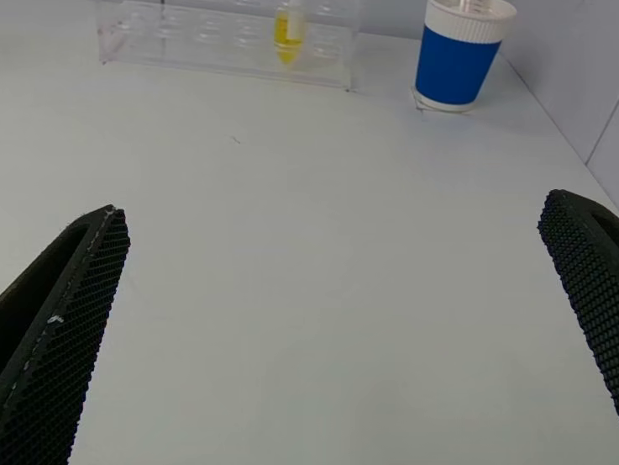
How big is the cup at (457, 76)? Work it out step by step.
Actual size ≈ 8.9 cm
Edge pixels: (450, 111), (470, 12)
Size in pixels = √((470 - 450)² + (111 - 12)²) = 101 px
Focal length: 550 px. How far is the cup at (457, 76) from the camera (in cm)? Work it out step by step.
Distance from the camera = focal length · actual size / size in pixels = 550 · 8.9 / 101 = 48.5 cm
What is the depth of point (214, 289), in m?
0.30
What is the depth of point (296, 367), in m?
0.26
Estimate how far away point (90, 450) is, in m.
0.22
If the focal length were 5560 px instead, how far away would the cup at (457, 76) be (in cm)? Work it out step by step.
Distance from the camera = focal length · actual size / size in pixels = 5560 · 8.9 / 101 = 489.9 cm
